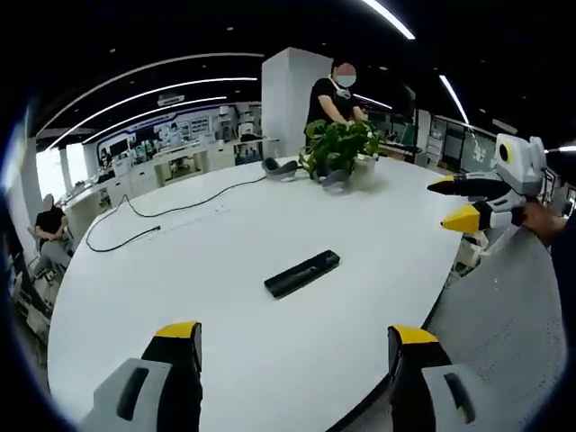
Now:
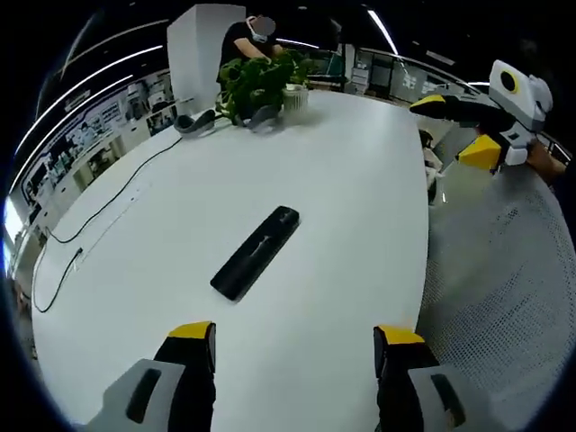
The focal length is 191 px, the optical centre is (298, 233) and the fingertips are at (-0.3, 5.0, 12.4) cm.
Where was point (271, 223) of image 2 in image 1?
[319, 259]
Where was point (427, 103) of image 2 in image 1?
[440, 182]
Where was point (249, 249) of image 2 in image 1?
[297, 270]
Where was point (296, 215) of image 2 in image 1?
[338, 259]
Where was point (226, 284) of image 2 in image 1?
[274, 287]
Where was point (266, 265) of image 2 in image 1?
[307, 284]
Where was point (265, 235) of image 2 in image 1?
[312, 265]
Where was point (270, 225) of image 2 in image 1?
[318, 260]
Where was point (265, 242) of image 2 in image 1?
[310, 269]
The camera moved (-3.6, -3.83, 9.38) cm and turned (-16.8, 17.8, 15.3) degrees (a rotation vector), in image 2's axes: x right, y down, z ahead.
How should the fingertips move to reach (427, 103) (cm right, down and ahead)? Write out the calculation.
Match in image 1: (440, 182)
Lens distortion: too large to triangulate
Depth by eye ≈ 13.7 cm
Right of the camera ≈ 14.4 cm
Down from the camera ≈ -14.5 cm
From the fingertips = (right, down, depth) - fingertips = (14.4, -14.5, 13.7) - (-0.3, 5.0, 12.4) = (14.7, -19.5, 1.3) cm
Between the fingers? no
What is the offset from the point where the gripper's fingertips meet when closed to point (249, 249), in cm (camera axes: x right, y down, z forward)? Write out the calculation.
Match in image 1: (297, 270)
Lens distortion: small
Without the rotation = (297, 270) rotated by (16.8, -17.8, -15.3) degrees = (239, 221)
Parallax in y = 221 - 249 = -28 px
Pixels from centre = 221 - 233 = -12 px
Depth = (focal length · move down - pixels from centre · move ahead) / parallax = (191 · (-3.83) - (-12) · 9.38) / (-28) = (-731.53 - (-112.56)) / (-28) = -618.97 / (-28) = 22.1 cm
Right of the camera ≈ -5.8 cm
Down from the camera ≈ 2.0 cm
From the fingertips = (right, down, depth) - fingertips = (-5.8, 2.0, 22.1) - (-0.3, 5.0, 12.4) = (-5.5, -3.0, 9.7) cm
Between the fingers? no
